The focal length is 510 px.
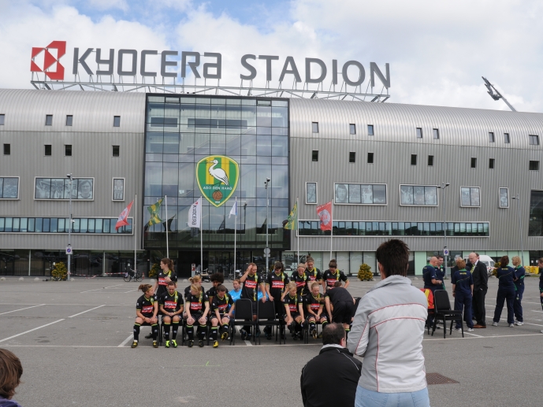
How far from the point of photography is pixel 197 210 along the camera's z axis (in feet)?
129

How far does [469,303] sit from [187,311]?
771 cm

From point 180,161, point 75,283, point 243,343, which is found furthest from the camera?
point 180,161

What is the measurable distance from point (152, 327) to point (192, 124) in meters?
39.3

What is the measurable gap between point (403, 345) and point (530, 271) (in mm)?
56803

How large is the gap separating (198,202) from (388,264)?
36.4 meters

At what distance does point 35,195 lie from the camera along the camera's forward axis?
47.6 m

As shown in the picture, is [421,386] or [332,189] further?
[332,189]

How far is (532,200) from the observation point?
184ft

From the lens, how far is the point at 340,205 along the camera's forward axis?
51268mm

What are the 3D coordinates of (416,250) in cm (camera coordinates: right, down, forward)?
(1491, 487, 5334)

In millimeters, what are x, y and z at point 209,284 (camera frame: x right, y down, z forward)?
(-4598, 5986, 37805)

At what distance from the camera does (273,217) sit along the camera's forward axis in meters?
49.5

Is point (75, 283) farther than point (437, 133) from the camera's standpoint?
No

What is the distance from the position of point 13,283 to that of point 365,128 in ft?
113

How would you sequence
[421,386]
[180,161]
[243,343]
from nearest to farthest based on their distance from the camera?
[421,386] → [243,343] → [180,161]

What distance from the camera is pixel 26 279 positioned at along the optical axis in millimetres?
44415

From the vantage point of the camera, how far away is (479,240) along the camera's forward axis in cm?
5455

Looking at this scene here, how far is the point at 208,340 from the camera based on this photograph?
38.3ft

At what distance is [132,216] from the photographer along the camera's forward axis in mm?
48196

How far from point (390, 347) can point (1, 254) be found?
2050 inches

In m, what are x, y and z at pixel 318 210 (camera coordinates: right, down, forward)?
(3.72, 0.56, 40.68)
